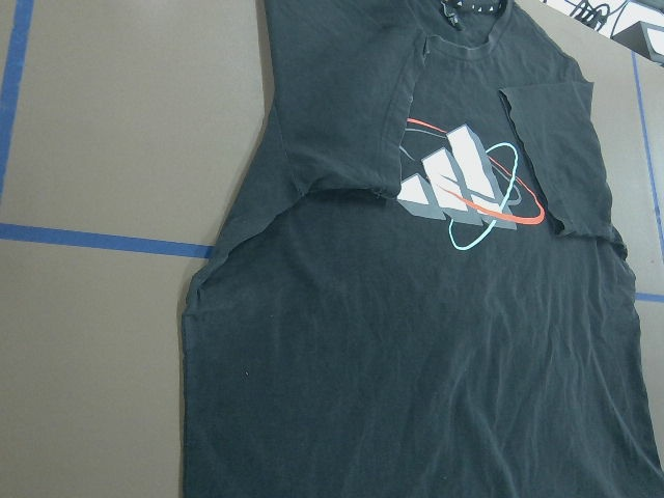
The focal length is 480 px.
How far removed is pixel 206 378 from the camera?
0.341m

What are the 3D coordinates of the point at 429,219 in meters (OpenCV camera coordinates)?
(0.095, -0.032, 0.475)

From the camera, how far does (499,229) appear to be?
0.522 m

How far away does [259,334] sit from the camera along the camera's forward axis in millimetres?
367

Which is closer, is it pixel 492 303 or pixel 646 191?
pixel 492 303

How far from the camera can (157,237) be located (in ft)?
1.136

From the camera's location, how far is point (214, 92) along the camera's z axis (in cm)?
39.2

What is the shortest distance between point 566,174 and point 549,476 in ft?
1.147

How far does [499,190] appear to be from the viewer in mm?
538

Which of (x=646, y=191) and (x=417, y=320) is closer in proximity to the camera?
(x=417, y=320)

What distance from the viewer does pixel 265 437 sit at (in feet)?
1.155

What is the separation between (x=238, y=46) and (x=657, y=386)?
0.638 m

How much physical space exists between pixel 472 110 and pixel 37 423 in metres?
0.496

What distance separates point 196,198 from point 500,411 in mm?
344

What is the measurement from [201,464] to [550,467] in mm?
351

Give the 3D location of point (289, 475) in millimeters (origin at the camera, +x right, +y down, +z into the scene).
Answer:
(-31, 165, 355)

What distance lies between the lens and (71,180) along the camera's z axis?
32.6 centimetres

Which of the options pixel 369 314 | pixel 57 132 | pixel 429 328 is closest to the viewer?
pixel 57 132

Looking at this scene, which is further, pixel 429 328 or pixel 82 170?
pixel 429 328

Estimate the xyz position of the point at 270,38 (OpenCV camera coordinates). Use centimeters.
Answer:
(-5.5, -18.7, 42.4)

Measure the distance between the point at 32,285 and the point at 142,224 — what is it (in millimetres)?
78

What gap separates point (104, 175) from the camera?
337 mm

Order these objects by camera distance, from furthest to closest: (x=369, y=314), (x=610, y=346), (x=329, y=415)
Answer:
(x=610, y=346) → (x=369, y=314) → (x=329, y=415)
